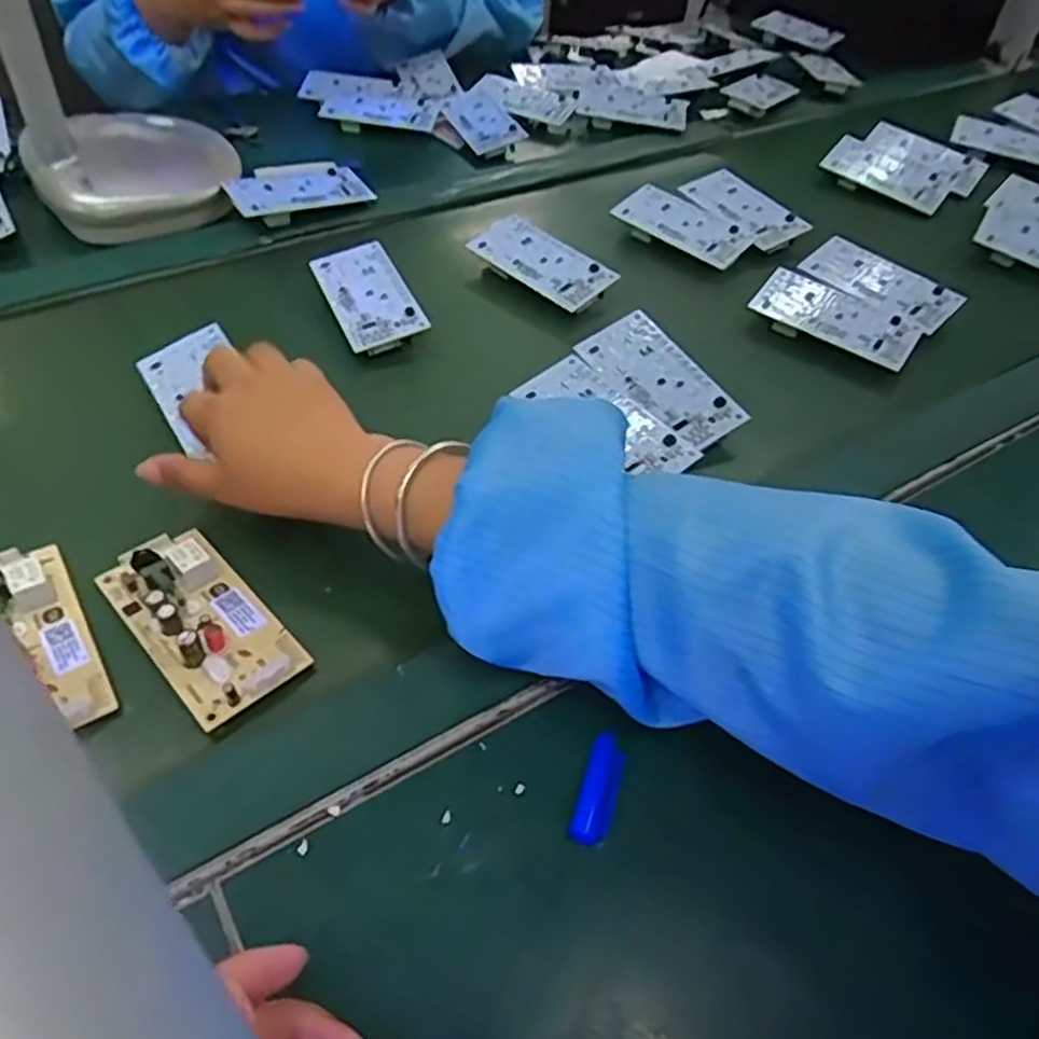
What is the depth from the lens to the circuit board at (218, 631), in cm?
37.1
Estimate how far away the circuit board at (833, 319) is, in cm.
57.2
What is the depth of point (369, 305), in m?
0.540
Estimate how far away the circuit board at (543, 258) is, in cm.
58.9
